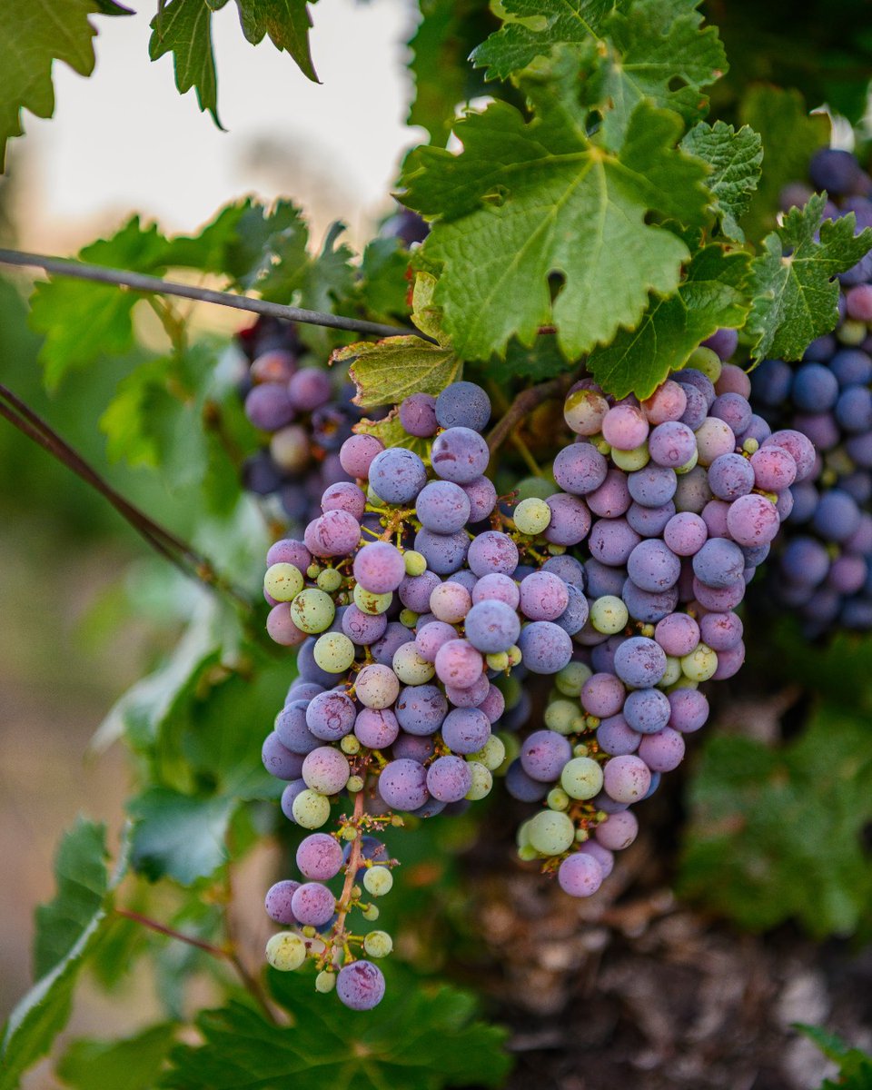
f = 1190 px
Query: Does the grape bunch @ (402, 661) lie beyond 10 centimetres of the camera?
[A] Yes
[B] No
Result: [A]
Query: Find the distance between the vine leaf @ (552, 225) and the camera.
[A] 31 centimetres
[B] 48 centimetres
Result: [A]
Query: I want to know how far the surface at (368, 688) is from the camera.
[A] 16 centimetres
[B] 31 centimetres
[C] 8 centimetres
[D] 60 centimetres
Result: [B]
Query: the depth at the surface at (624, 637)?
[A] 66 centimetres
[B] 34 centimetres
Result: [B]
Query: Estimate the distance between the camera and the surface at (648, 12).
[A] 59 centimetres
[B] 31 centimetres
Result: [B]
